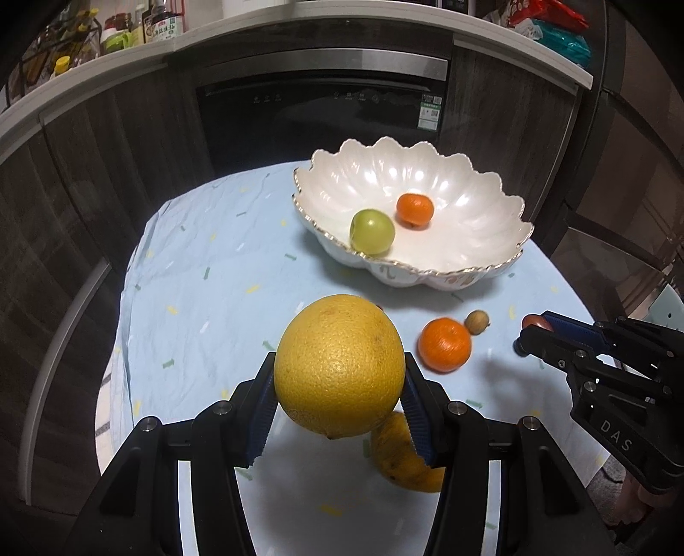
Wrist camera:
> the big yellow citrus fruit at column 338, row 371 how wide
Measure in mm.
approx. 48 mm
> Which would the camera see as farther away: the green apple or the small orange at column 445, row 344?
the green apple
> Work out how far the big yellow citrus fruit at column 338, row 371 is from the camera's viewpoint. Measure in mm.
approx. 81 mm
